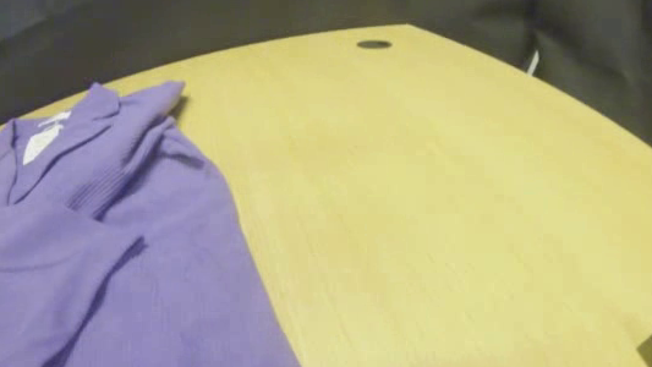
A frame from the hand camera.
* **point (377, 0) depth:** 672 millimeters
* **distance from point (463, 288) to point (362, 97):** 283 millimeters
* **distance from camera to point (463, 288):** 197 millimeters
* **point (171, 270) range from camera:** 215 millimeters
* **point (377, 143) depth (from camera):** 332 millimeters
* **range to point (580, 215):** 238 millimeters
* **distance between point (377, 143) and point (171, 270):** 203 millimeters
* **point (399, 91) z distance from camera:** 430 millimeters
